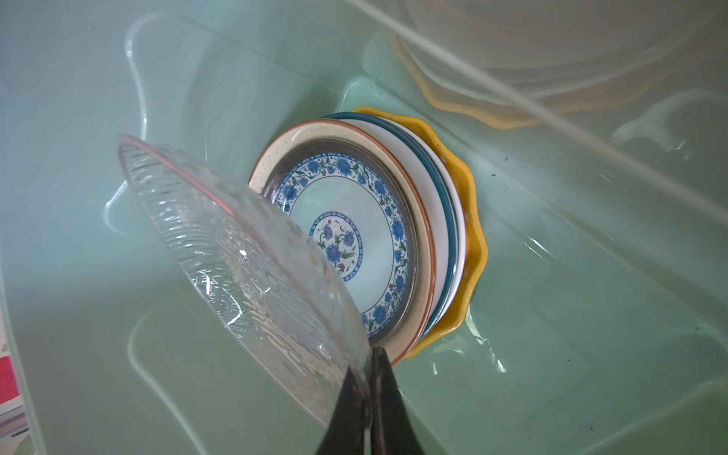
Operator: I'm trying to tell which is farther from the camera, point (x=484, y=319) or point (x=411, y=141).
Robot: Point (x=484, y=319).
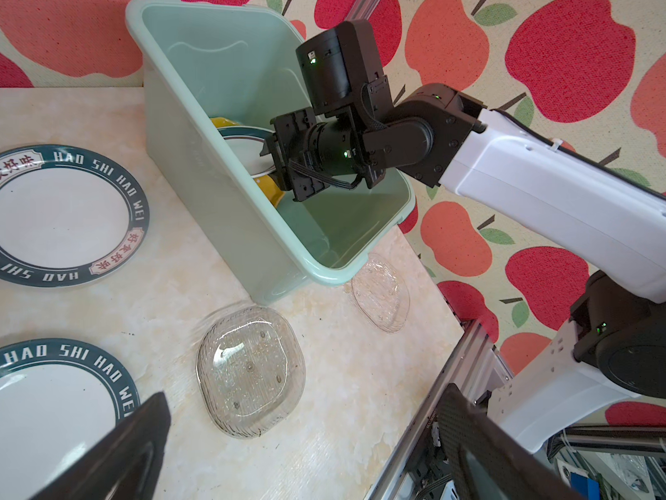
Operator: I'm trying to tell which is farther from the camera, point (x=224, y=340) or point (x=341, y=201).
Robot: Point (x=341, y=201).
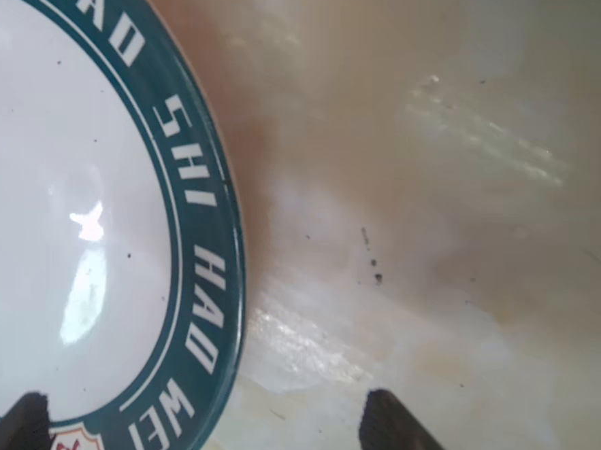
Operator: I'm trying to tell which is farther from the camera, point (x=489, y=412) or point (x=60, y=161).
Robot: Point (x=489, y=412).
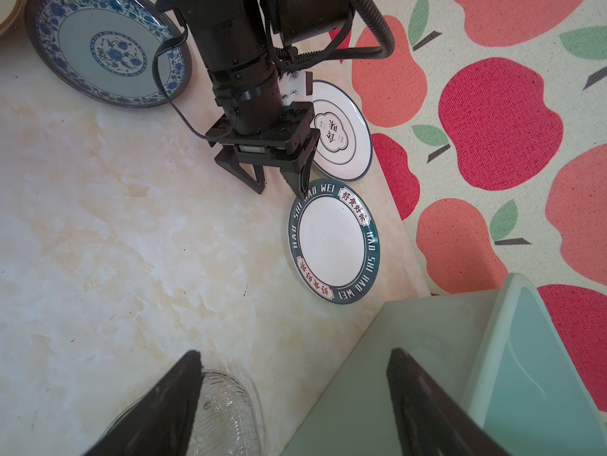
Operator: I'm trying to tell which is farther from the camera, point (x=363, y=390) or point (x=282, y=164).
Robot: Point (x=363, y=390).
